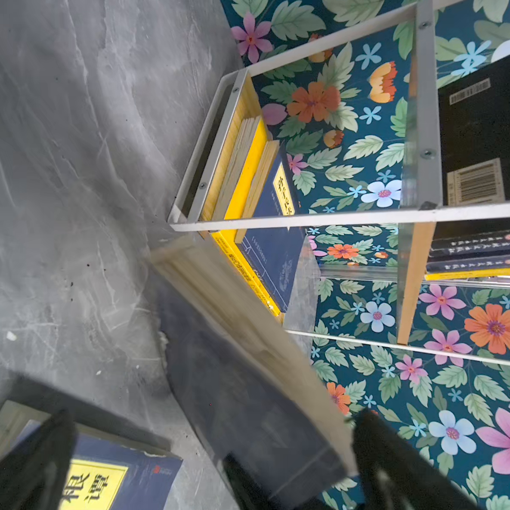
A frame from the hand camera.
Estimate how far the navy book near (272, 246) sits to the left or right of the gripper tips.
a) 6.4 cm to the right
b) 6.4 cm to the left
a) 6.4 cm to the right
So how far away from us is the navy book near (272, 246) in this picture?
a) 9.3 cm
b) 18.1 cm
c) 4.8 cm
d) 35.2 cm
d) 35.2 cm
